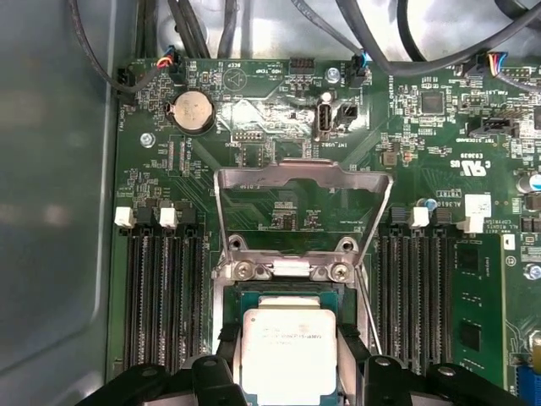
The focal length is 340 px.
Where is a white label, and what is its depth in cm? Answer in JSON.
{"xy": [478, 205], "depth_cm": 16.8}
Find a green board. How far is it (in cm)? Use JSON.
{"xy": [412, 126], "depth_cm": 17.1}
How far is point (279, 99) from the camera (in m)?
0.173
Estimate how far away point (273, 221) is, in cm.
16.8
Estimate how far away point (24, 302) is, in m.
0.113
